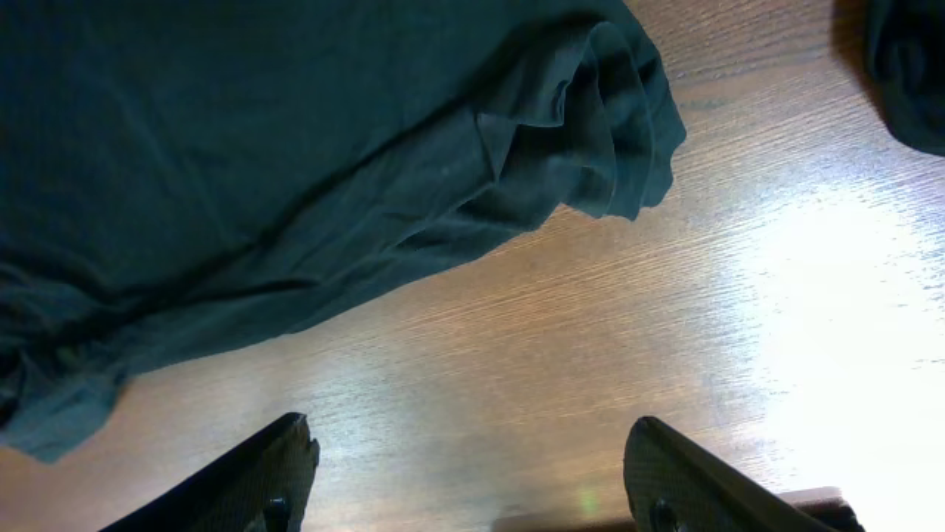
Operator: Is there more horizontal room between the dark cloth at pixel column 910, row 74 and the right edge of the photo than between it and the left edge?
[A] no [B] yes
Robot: [A] no
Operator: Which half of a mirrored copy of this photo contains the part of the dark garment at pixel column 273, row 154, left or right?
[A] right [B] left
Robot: [A] right
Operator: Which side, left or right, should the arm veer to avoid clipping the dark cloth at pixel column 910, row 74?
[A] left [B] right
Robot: [A] left
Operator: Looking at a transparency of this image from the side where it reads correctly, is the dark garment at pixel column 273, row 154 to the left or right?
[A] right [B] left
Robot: [B] left
